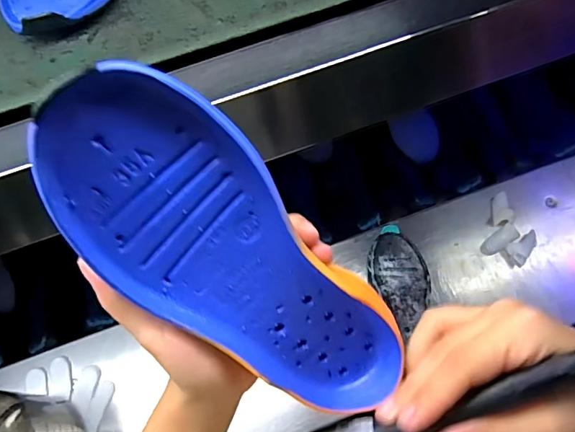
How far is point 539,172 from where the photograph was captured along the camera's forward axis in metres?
0.749

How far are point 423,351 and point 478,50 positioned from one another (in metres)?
0.652

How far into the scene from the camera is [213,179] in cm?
22.0

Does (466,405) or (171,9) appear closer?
(466,405)

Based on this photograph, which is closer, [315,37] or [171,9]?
[315,37]

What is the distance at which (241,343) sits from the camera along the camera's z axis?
252mm

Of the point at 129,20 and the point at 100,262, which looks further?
the point at 129,20

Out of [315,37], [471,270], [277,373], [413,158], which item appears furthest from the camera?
[413,158]

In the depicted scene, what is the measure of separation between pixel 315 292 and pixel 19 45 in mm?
309

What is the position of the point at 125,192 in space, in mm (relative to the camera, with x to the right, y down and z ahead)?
(-73, -11, 204)

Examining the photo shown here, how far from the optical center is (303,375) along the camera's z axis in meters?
0.277

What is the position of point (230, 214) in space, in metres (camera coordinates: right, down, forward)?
(-0.029, -0.001, 0.229)

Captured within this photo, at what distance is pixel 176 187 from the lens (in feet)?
0.703

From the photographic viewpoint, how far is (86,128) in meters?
0.185

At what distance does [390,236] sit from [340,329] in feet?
1.429

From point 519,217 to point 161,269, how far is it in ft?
2.120

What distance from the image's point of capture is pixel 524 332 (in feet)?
0.668

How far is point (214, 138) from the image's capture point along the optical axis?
21.0cm

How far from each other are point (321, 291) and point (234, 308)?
1.96 inches

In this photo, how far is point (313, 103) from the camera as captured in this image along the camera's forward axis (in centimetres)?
80.9

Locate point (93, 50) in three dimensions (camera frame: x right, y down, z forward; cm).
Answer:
(-15.1, -12.8, 35.5)

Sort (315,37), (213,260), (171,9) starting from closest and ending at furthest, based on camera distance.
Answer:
(213,260), (315,37), (171,9)

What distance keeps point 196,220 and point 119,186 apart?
40mm
